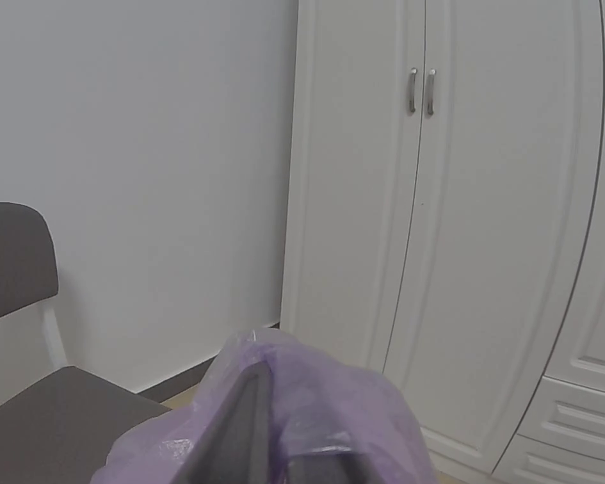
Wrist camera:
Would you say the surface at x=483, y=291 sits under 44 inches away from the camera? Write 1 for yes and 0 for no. 1
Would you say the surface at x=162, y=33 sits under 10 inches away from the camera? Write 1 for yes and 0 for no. 0
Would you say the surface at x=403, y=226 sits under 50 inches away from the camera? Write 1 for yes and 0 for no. 1
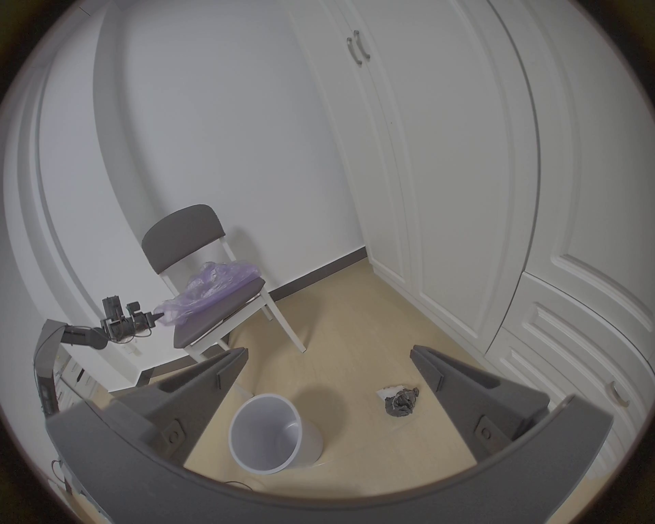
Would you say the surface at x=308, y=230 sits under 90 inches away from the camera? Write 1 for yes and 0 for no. 1
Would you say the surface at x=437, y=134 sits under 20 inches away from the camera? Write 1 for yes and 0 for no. 1
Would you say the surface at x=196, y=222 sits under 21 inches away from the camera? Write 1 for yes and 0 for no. 0
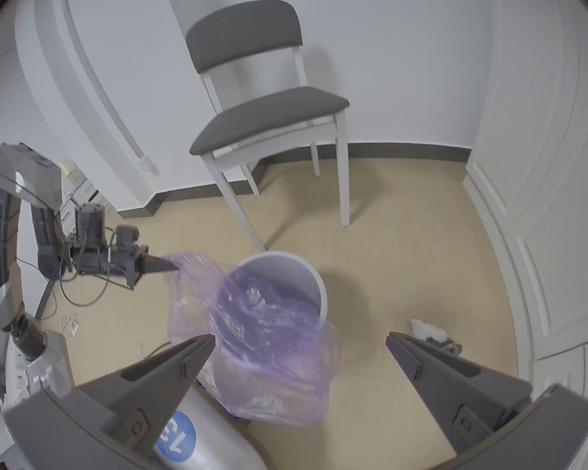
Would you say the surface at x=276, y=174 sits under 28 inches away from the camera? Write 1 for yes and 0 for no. 0
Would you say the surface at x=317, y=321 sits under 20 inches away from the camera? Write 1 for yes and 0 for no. 1
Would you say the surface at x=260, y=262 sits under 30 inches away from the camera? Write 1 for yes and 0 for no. 1
